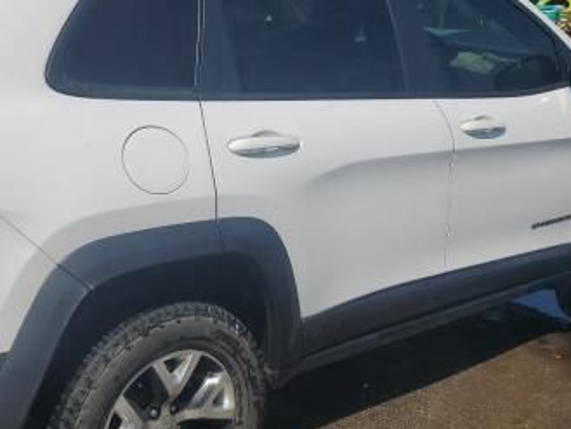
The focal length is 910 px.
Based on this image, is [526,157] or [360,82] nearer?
[360,82]

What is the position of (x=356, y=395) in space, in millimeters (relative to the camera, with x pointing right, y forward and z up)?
(298, 3866, -762)

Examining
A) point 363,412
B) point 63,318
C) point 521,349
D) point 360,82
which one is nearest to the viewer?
point 63,318

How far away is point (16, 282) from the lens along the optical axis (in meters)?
2.21

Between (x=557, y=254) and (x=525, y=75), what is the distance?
0.80 m

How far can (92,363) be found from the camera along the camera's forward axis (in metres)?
2.42

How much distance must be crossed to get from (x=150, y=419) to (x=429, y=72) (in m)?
1.62

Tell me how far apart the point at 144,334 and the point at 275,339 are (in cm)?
55

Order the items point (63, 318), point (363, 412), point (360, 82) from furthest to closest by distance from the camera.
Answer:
point (363, 412), point (360, 82), point (63, 318)

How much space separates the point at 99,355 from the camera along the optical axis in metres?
2.43

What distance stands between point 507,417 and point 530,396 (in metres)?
0.25

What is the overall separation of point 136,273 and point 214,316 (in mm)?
335

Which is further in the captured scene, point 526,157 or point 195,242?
point 526,157

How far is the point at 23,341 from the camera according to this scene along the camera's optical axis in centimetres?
224

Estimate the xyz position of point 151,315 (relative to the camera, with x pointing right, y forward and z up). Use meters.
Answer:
(-0.38, 2.54, -0.28)

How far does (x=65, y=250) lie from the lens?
2277 millimetres

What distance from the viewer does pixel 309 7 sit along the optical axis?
3.11 m

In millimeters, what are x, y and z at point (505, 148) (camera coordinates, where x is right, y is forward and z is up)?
(844, 3617, 252)

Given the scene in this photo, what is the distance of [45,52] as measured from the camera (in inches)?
91.8

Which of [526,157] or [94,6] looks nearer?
[94,6]

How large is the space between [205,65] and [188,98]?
0.15 metres

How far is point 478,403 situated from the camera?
3.84 meters

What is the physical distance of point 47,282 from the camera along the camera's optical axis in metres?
2.26
